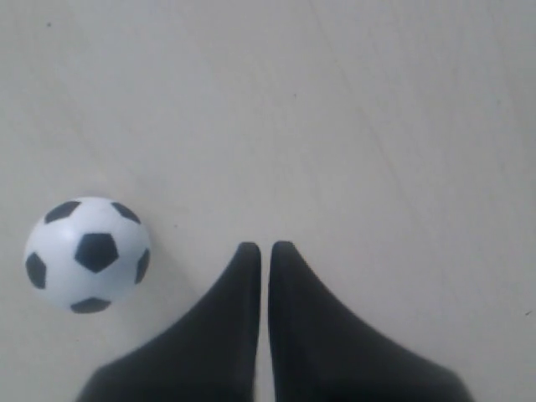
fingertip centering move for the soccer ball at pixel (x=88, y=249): 5 cm to the left, 2 cm up
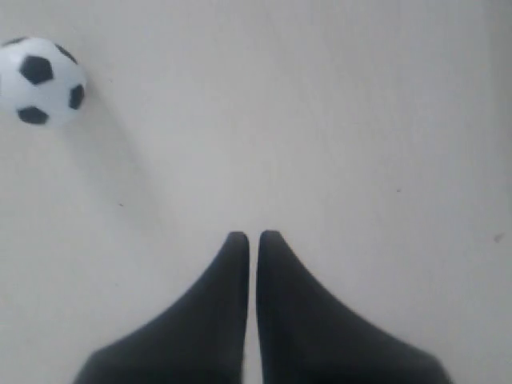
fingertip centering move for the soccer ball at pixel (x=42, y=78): 8 cm to the left, 5 cm up
